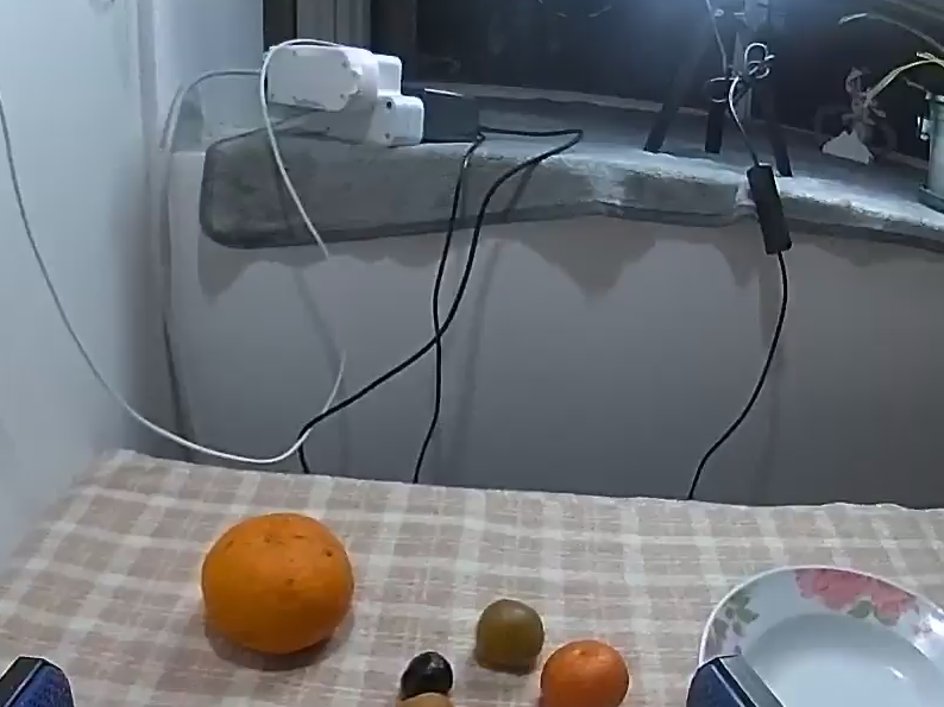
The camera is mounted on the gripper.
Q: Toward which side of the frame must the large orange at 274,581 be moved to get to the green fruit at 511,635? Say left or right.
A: right
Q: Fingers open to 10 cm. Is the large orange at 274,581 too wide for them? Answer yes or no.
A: No
